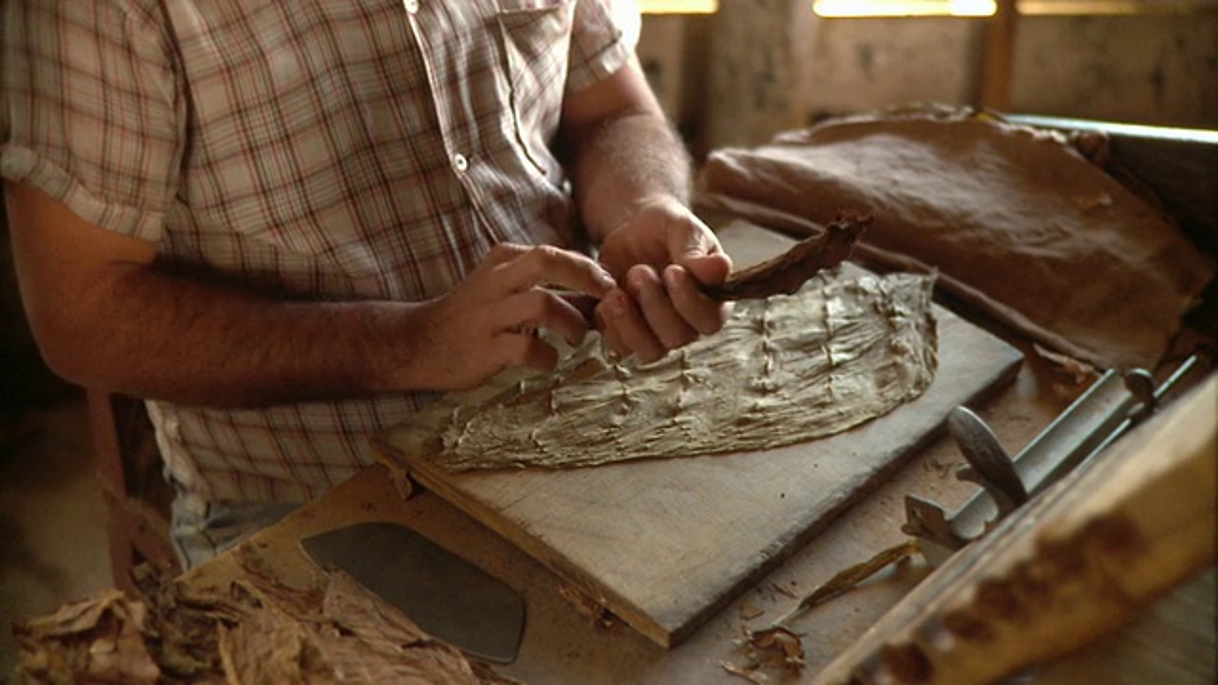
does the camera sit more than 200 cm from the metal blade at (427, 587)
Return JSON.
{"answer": false}
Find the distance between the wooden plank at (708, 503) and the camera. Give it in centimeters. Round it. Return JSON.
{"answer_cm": 102}
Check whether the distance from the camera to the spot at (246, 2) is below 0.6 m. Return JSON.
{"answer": false}
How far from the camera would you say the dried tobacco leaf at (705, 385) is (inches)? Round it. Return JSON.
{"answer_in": 45}
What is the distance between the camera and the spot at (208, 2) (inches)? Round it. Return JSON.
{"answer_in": 43}
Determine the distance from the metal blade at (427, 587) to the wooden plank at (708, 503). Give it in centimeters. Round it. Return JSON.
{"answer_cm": 19}
